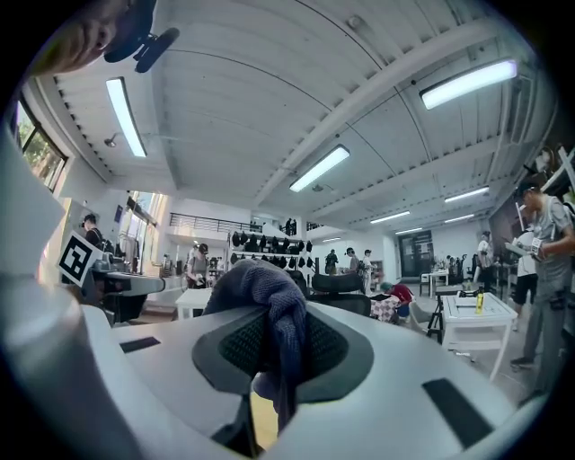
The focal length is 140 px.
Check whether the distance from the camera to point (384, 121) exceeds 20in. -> yep
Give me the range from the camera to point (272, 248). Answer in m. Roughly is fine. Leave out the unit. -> 3.01
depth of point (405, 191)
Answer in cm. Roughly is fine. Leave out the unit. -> 267
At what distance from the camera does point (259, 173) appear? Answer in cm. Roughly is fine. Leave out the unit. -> 244
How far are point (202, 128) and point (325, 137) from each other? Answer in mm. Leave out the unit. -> 1612
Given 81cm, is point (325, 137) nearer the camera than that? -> nope
